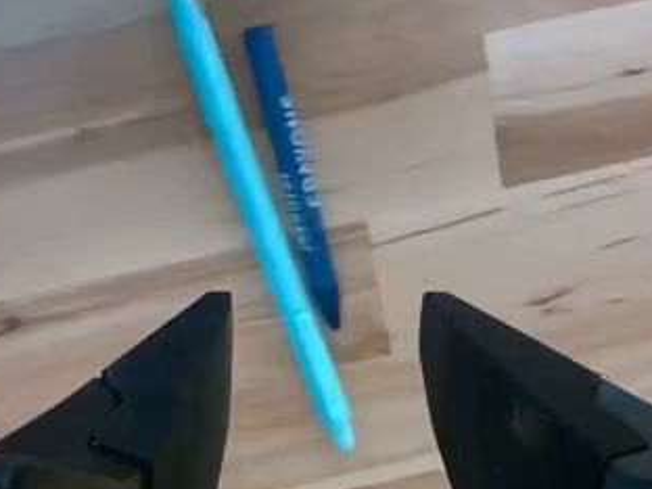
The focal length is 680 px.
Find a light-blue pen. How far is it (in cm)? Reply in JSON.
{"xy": [253, 203], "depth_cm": 18.9}
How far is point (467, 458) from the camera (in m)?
0.089
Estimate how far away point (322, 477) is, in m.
0.220
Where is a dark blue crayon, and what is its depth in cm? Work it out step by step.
Location: (293, 170)
Opposite edges: (257, 25), (334, 331)
Apparent size = √((334 − 257)² + (331 − 25)²) = 316 px
Real size ≈ 9.1 cm
Distance = focal length × real size ÷ apparent size = 680 × 9.1 ÷ 316 = 19.6 cm
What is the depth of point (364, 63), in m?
0.185
